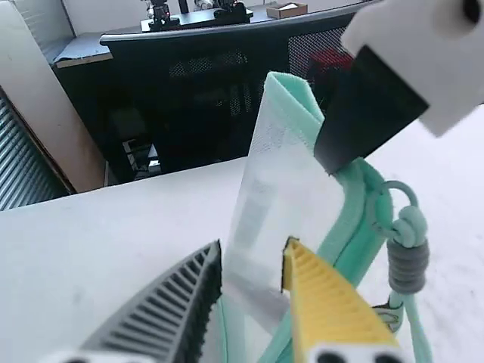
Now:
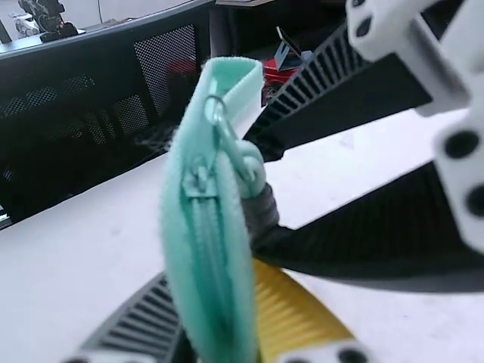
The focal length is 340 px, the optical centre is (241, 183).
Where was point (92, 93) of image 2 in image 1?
[241, 69]
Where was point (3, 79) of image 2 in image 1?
[177, 45]
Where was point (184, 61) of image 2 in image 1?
[330, 52]
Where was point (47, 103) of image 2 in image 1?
[203, 72]
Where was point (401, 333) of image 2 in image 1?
out of view
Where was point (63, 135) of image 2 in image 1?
[208, 102]
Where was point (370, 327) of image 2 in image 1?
out of view
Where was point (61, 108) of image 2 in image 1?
[213, 78]
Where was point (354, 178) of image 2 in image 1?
out of view
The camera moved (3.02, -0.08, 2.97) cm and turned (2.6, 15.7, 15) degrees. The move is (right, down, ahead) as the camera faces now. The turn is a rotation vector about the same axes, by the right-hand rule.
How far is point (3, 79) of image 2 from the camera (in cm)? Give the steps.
In image 1: (177, 45)
Lens distortion: small
With the camera's turn undone = (177, 45) rotated by (-2.6, -15.7, -15) degrees = (39, 84)
Disparity in x = 39 - 3 = 36 px
Pixels from centre = 39 - 241 = -202 px
Depth = (focal length · move right - pixels from centre · move ahead) / disparity = (340 · 3.02 - (-202) · 2.97) / 36 = (1026.8 - (-599.94)) / 36 = 1626.74 / 36 = 45.2 cm
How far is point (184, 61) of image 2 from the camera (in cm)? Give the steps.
In image 1: (330, 52)
Lens distortion: small
With the camera's turn undone = (330, 52) rotated by (-2.6, -15.7, -15) degrees = (202, 66)
Disparity in x = 202 - 184 = 18 px
Pixels from centre = 202 - 241 = -39 px
Depth = (focal length · move right - pixels from centre · move ahead) / disparity = (340 · 3.02 - (-39) · 2.97) / 18 = (1026.8 - (-115.83)) / 18 = 1142.63 / 18 = 63.5 cm
